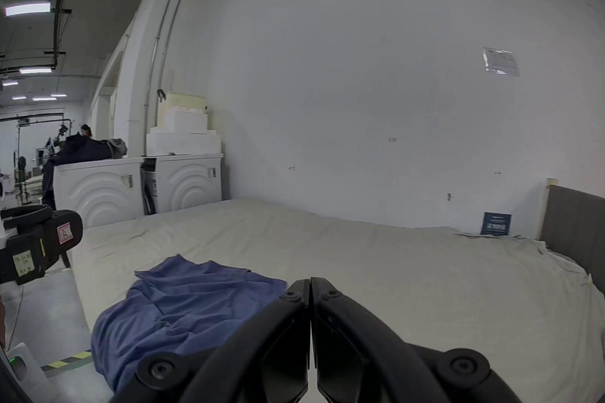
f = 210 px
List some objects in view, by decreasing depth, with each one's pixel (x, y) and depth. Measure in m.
1. white washing machine: [182, 181]; 1.252 m
2. white foam box: [177, 119]; 1.211 m
3. white foam box: [158, 143]; 1.096 m
4. dark blue book: [493, 224]; 0.882 m
5. blue cloth: [180, 306]; 0.385 m

